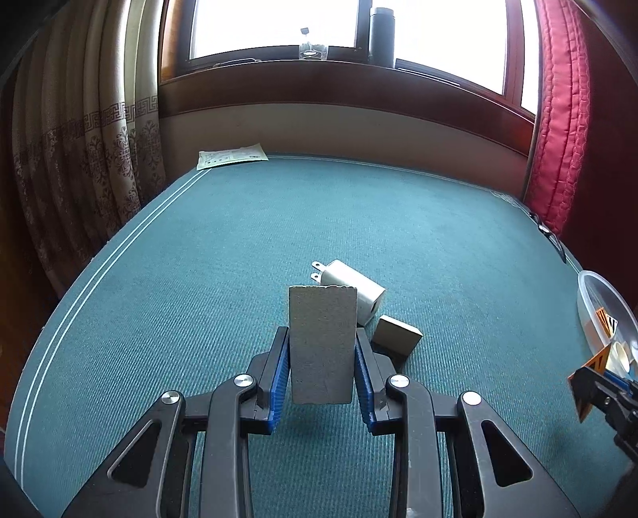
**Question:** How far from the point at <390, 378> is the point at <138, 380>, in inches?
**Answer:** 6.1 in.

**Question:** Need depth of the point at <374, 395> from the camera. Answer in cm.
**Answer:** 7.3 cm.

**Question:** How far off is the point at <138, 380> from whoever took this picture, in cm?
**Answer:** 11.9 cm.

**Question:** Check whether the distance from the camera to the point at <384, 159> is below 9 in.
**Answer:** No.

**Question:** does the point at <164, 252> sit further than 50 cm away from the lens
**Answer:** No.

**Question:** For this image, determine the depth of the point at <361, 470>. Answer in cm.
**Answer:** 9.7 cm.

